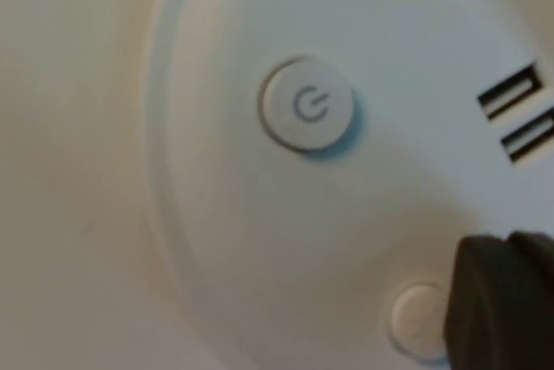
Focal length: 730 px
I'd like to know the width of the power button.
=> about 1.5 centimeters
